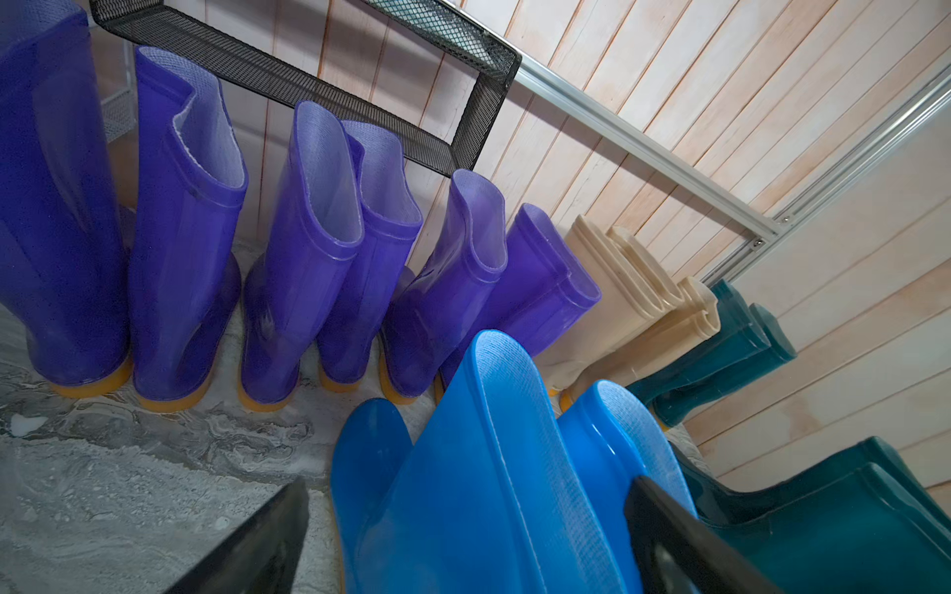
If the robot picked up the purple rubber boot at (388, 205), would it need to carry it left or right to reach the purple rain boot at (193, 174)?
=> left
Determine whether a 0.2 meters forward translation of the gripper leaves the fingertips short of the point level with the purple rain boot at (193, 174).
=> nope
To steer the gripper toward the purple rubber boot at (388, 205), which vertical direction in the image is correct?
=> up
